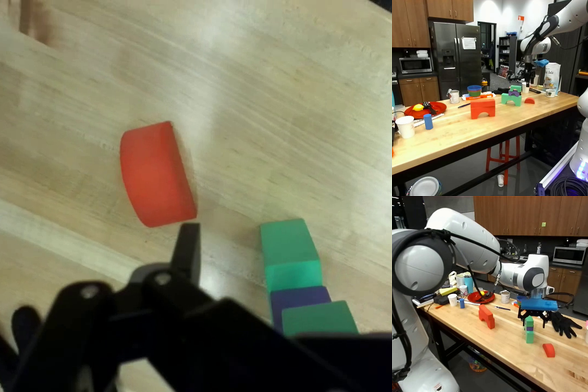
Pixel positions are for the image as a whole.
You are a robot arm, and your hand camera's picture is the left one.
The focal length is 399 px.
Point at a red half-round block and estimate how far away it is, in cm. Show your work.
Position in the image: (156, 175)
Endpoints: (140, 127), (169, 224)
Apparent size = √((169 − 140)² + (224 − 127)²) = 101 px
Real size ≈ 7.7 cm
Distance from the camera = focal length × real size ÷ apparent size = 399 × 7.7 ÷ 101 = 30.4 cm
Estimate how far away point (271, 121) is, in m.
0.309
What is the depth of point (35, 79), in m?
0.305
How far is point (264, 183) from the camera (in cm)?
32.4
